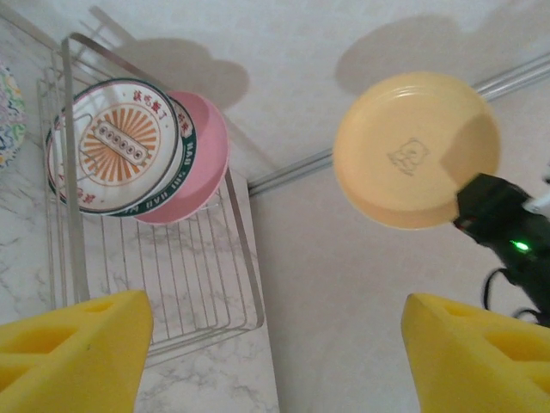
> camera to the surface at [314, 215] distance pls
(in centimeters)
87.2 cm
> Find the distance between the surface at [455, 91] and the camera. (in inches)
16.2 in
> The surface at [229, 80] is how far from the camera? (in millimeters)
613 mm
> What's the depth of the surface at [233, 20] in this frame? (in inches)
19.9 in
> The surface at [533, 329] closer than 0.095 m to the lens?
yes
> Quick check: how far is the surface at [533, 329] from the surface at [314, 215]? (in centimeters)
80.4 cm
